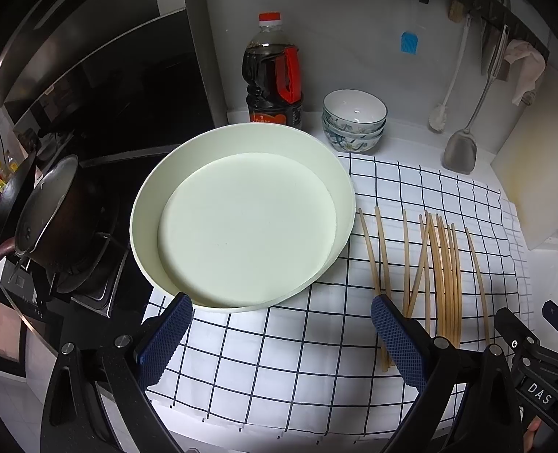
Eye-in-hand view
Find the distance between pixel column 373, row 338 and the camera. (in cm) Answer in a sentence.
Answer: From the lens, pixel column 373, row 338 is about 23.6 cm away.
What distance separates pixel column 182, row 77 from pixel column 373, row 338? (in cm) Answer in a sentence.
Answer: As the crow flies, pixel column 182, row 77 to pixel column 373, row 338 is 49.5 cm.
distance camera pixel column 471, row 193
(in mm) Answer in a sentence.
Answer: From the viewpoint of this photo, pixel column 471, row 193 is 332 mm away.
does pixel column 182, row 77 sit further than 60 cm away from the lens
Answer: no
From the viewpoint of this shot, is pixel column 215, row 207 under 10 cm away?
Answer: no
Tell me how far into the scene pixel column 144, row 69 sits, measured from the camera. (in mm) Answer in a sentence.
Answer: Pixel column 144, row 69 sits 275 mm from the camera.
